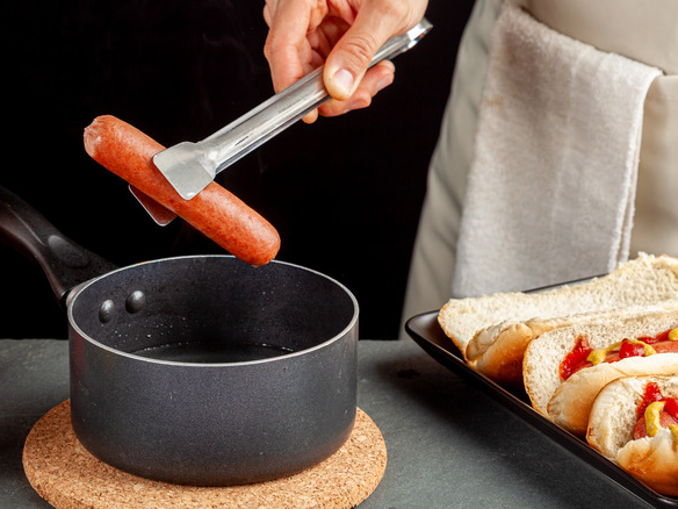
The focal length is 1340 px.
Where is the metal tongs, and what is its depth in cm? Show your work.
Pixel: (252, 130)
Endpoints: (141, 200), (426, 21)
Apparent size = √((426 - 141)² + (200 - 21)²) = 337 px
True size ≈ 17.5 cm
Distance from the camera = focal length × true size / apparent size = 1340 × 17.5 / 337 = 69.6 cm
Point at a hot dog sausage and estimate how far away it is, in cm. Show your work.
Pixel: (193, 210)
Endpoints: (88, 127), (274, 255)
Apparent size = √((274 - 88)² + (255 - 127)²) = 226 px
True size ≈ 11.5 cm
Distance from the camera = focal length × true size / apparent size = 1340 × 11.5 / 226 = 68.2 cm
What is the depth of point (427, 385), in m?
0.820
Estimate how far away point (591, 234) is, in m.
1.000
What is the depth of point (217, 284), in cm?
77.9
